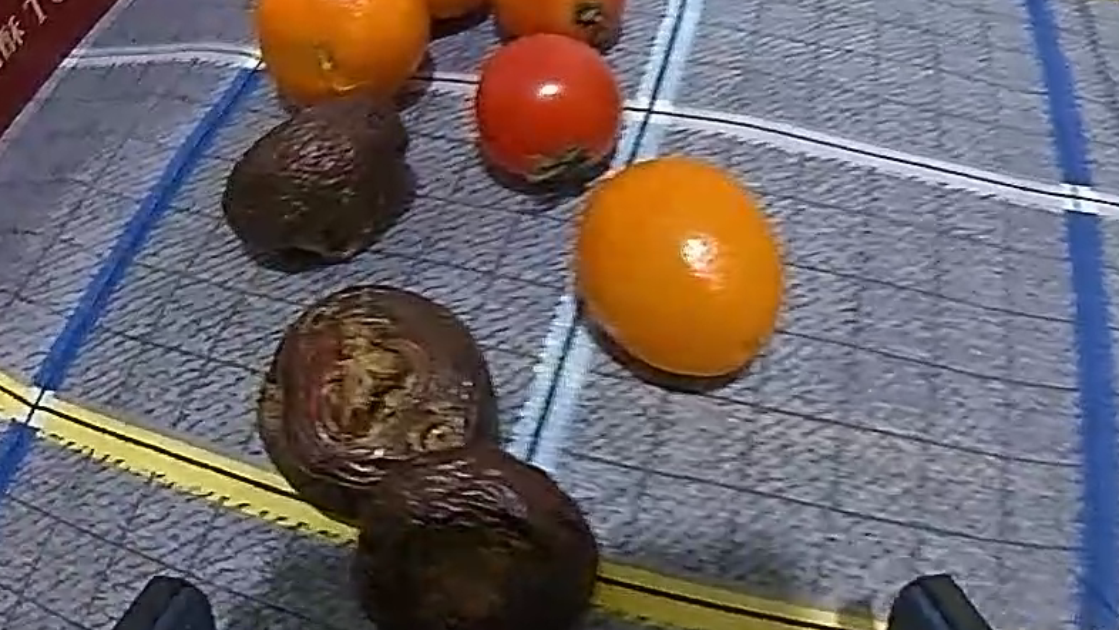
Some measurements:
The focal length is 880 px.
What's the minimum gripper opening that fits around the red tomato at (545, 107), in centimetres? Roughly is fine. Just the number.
3
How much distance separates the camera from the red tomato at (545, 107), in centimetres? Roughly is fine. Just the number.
17
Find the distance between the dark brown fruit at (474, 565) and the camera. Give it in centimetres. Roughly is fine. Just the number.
12
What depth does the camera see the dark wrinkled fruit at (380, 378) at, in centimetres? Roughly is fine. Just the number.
13
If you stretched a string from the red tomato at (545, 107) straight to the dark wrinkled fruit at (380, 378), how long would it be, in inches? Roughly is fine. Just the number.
3
